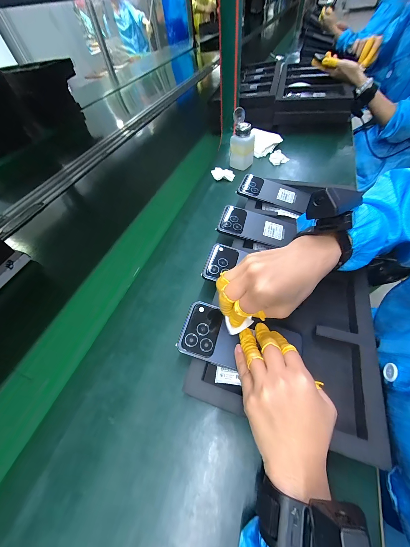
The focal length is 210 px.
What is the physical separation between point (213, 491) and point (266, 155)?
0.730 metres

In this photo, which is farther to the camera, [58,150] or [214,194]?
[58,150]

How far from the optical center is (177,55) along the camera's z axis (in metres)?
1.971

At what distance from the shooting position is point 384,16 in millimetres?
961

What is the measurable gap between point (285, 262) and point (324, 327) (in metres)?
0.130

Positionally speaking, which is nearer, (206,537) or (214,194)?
(206,537)

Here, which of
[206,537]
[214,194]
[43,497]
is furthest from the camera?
[214,194]

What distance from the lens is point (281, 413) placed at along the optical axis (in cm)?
19.4

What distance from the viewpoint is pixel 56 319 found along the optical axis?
378mm

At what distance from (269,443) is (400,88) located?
102.9cm

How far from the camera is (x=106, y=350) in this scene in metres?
0.321

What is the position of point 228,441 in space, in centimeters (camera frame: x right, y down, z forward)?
(2.8, 20.1, 24.9)

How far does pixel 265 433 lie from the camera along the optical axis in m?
0.194

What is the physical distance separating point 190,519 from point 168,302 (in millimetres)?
254

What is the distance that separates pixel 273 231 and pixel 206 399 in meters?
0.304

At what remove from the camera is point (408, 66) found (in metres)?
0.614

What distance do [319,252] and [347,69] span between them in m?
0.786

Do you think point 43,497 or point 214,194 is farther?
point 214,194

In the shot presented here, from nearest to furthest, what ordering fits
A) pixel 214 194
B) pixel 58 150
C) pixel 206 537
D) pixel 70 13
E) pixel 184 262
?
pixel 206 537 < pixel 184 262 < pixel 214 194 < pixel 58 150 < pixel 70 13

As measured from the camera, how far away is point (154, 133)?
5.011 ft

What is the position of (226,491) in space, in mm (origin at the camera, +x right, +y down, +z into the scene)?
(23, 235, 224)

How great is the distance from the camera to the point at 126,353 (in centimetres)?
31.6

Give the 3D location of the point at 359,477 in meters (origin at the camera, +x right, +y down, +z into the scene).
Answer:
(0.161, 0.213, 0.217)
